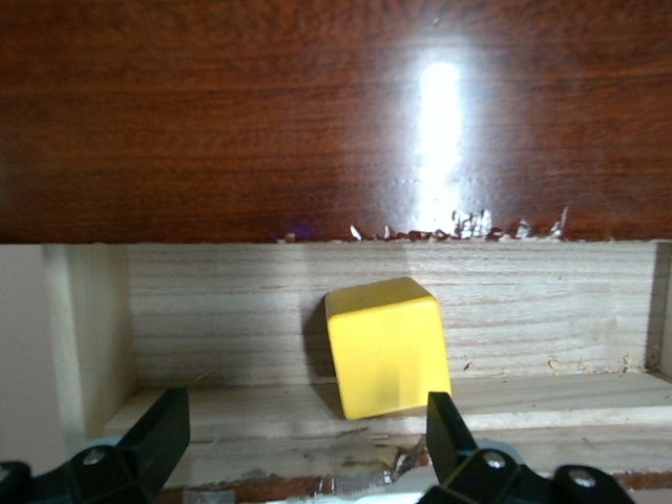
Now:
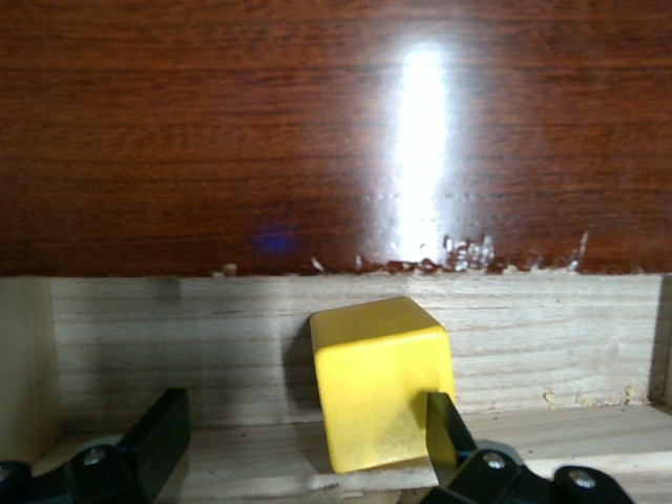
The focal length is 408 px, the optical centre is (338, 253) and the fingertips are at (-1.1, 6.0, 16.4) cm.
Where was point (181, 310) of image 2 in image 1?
[233, 285]
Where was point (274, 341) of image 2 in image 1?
[310, 312]
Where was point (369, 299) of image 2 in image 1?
[391, 276]
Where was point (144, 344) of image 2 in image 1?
[202, 314]
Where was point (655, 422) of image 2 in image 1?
[650, 385]
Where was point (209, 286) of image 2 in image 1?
[258, 264]
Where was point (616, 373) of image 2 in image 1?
[615, 343]
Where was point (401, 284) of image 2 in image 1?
[420, 263]
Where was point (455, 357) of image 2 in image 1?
[467, 327]
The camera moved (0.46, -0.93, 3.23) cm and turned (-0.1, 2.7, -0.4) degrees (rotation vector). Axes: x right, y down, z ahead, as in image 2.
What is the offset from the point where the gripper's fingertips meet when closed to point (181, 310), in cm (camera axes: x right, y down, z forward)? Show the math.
Same point in image 1: (233, 285)
Lens distortion: small
Without the rotation = (233, 285) rotated by (0.1, -2.7, 0.4) degrees = (212, 284)
Shift in x = 212 - 181 = 31 px
Pixels from centre = 212 - 338 = -126 px
Depth = (focal length * move right - pixels from centre * move ahead) / shift = (408 * 0.46 - (-126) * 3.23) / 31 = (187.68 - (-406.98)) / 31 = 594.66 / 31 = 19.2 cm
Right of the camera = (x - centre x) * depth / focal length = (181 - 338) * 19.2 / 408 = -7.4 cm
Down from the camera = (y - centre y) * depth / focal length = (310 - 253) * 19.2 / 408 = 2.7 cm
From the fingertips = (right, down, depth) - fingertips = (-7.4, 2.7, 19.2) - (-1.1, 6.0, 16.4) = (-6.3, -3.3, 2.8) cm
Between the fingers? no
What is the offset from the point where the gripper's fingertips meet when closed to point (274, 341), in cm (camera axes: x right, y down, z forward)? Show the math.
Same point in image 1: (310, 312)
Lens distortion: small
Without the rotation = (310, 312) rotated by (0.1, -2.7, 0.4) degrees = (290, 311)
Shift in y = 311 - 341 = -30 px
Pixels from centre = 311 - 253 = 58 px
Depth = (focal length * move down - pixels from centre * move ahead) / shift = (408 * (-0.93) - 58 * 3.23) / (-30) = (-379.44 - 187.34) / (-30) = -566.78 / (-30) = 18.9 cm
Right of the camera = (x - centre x) * depth / focal length = (274 - 338) * 18.9 / 408 = -3.0 cm
Down from the camera = (y - centre y) * depth / focal length = (341 - 253) * 18.9 / 408 = 4.1 cm
From the fingertips = (right, down, depth) - fingertips = (-3.0, 4.1, 18.9) - (-1.1, 6.0, 16.4) = (-1.9, -1.9, 2.5) cm
Between the fingers? no
